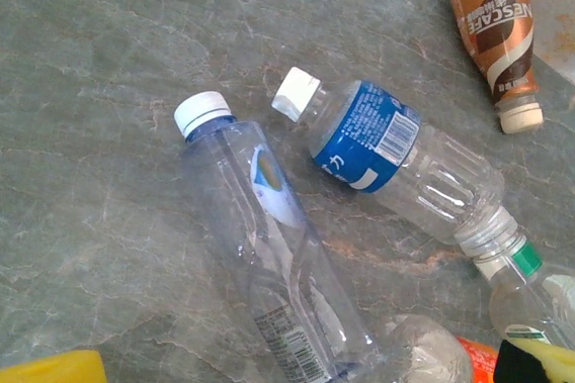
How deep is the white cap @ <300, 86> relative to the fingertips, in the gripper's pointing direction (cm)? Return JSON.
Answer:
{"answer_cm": 19.0}
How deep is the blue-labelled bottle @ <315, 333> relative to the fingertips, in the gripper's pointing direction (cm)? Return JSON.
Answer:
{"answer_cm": 8.7}
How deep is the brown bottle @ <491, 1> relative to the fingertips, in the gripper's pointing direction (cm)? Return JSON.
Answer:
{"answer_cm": 31.6}
